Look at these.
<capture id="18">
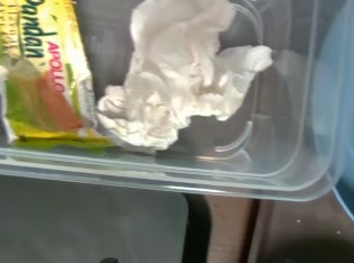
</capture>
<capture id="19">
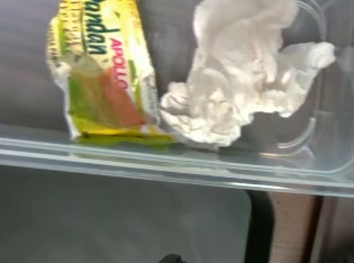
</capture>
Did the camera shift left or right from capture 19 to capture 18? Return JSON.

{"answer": "right"}

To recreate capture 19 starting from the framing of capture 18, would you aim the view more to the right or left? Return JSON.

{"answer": "left"}

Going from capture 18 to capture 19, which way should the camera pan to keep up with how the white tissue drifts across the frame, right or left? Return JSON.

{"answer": "right"}

